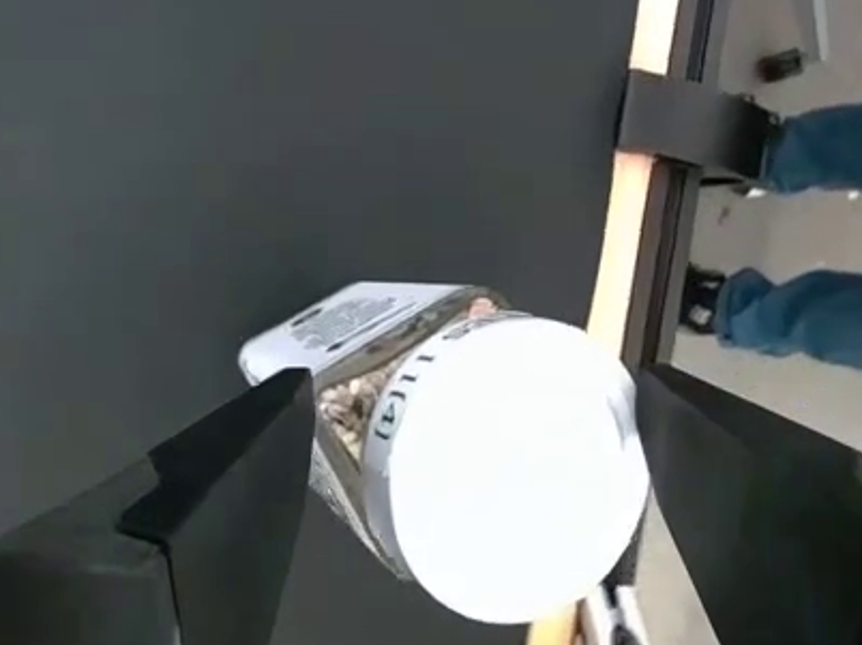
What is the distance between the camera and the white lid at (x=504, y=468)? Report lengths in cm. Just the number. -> 9.3
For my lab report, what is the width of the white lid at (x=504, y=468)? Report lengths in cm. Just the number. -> 3.9
